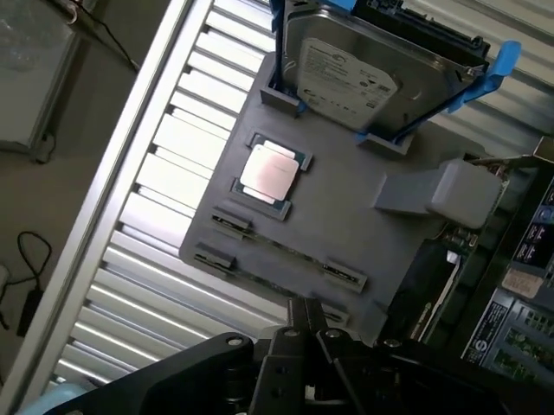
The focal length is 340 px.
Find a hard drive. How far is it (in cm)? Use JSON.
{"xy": [376, 68], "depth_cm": 18.3}
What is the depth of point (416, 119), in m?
0.225
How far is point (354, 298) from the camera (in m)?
0.308
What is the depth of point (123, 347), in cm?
32.4
